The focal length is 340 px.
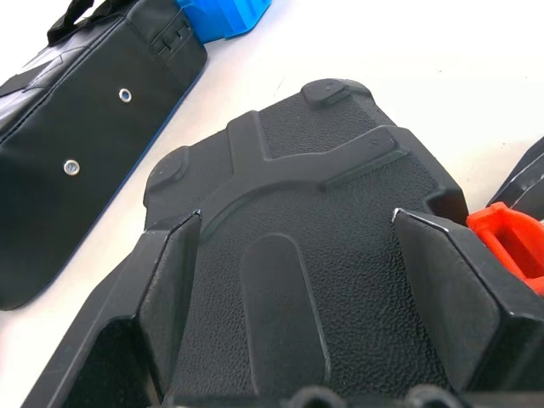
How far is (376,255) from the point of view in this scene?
4.23 inches

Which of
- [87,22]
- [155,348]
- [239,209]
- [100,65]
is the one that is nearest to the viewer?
[155,348]

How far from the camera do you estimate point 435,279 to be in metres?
0.08

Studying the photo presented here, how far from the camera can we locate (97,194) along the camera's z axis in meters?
0.31

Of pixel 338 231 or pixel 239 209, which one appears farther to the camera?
pixel 239 209

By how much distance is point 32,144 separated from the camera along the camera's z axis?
0.863ft

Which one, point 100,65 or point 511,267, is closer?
point 511,267

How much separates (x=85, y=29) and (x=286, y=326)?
422 mm

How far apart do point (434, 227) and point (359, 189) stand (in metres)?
0.05

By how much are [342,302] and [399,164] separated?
0.06 m

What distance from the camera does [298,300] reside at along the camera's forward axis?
0.362 feet

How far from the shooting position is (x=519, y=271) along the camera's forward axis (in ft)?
0.28

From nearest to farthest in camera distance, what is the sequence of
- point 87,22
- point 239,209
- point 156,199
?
point 239,209 → point 156,199 → point 87,22

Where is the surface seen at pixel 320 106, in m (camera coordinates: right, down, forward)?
(0.024, -0.050, 0.172)

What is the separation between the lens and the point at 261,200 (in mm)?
150

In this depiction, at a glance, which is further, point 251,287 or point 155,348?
point 251,287

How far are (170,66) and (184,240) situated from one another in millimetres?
340

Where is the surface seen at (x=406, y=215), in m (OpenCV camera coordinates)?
(0.037, 0.003, 0.093)

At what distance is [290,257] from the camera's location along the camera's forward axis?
123 mm

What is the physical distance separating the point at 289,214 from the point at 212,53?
0.35m

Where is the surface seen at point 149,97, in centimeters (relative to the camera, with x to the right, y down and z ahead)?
(-12.9, -11.2, 35.1)

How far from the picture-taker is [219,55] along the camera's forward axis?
15.89 inches

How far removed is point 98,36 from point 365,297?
0.36 metres
